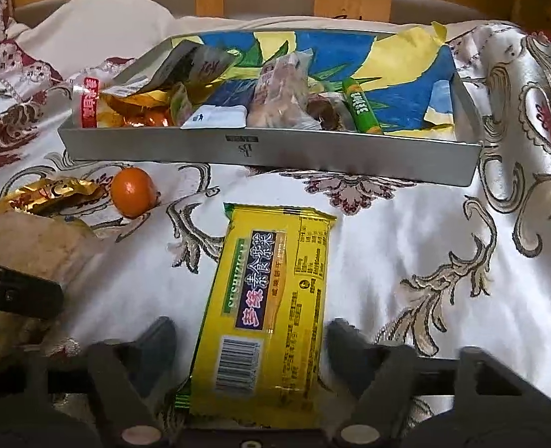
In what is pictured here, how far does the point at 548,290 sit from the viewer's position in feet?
0.543

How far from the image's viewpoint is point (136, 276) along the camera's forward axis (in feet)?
0.570

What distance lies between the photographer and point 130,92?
0.275 m

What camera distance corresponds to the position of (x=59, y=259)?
0.164 meters

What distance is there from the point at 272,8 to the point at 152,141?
0.397m

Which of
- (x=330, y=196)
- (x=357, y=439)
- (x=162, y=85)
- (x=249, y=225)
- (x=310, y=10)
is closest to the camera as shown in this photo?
(x=357, y=439)

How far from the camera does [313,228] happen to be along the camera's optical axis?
19.3cm

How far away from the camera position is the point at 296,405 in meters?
0.129

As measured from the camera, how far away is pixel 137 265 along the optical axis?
178mm

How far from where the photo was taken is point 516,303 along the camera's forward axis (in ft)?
0.556

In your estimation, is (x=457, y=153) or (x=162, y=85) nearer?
(x=457, y=153)

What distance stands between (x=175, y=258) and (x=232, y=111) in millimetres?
134

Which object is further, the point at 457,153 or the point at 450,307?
the point at 457,153

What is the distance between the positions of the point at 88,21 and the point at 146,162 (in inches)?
14.69

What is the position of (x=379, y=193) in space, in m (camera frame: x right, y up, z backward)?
(0.066, 0.019, -0.228)

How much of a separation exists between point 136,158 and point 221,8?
0.377 m

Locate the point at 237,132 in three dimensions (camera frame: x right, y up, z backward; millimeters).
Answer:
(-26, 63, -253)

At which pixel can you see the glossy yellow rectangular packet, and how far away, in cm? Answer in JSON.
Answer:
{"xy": [273, 313], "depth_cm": 15.8}
